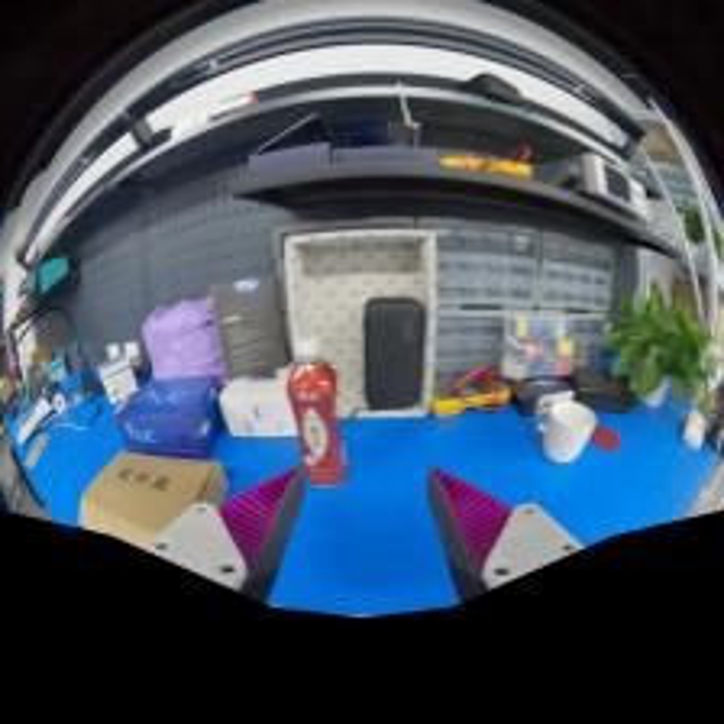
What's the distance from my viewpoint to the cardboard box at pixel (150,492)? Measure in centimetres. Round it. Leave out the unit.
26

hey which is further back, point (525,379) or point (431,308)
point (525,379)

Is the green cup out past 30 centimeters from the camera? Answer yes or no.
No green cup in this image.

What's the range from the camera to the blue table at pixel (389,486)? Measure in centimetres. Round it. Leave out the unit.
39

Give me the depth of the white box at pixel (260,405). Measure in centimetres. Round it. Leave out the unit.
49

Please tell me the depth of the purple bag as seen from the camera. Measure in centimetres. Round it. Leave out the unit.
52

